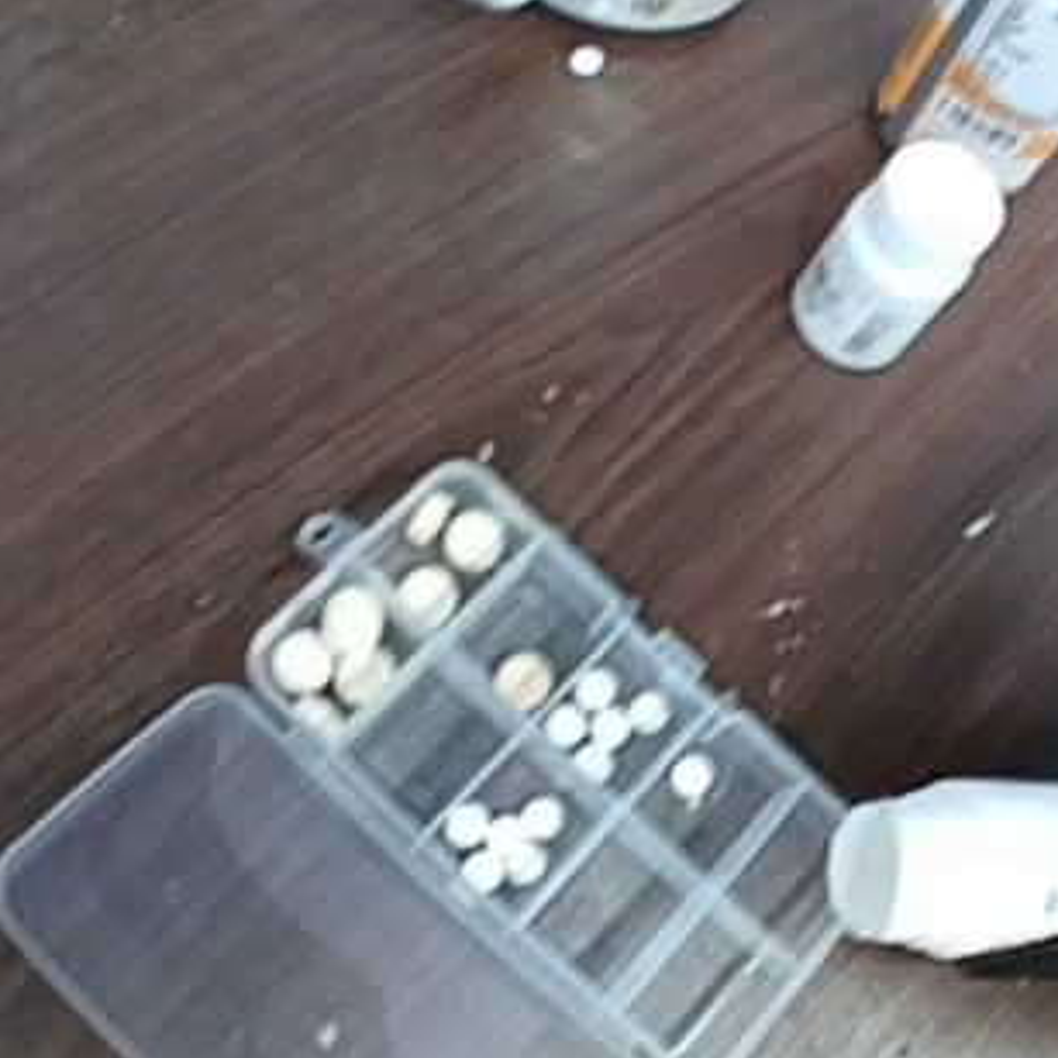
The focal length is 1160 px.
1. How far does the small white bottle at (914, 232) lie from the point of view of this shot in centimeters? Round it. Answer in a sentence.
The z-distance from the camera to the small white bottle at (914, 232) is 25 cm.
2. How far is the small white bottle at (914, 232) away from the stray pill at (301, 663) in centimeters? Round it. Answer in a sentence.
The distance separating the small white bottle at (914, 232) and the stray pill at (301, 663) is roughly 16 cm.
3. Measure the width of the small white bottle at (914, 232) from the image. In centimeters, please. Round it. Tell me briefly.
The small white bottle at (914, 232) is roughly 3 cm across.
4. How far away does the stray pill at (301, 663) sit from the point where this was shot in centimeters? Round it. Answer in a sentence.
From where the picture was taken, the stray pill at (301, 663) is about 23 cm away.
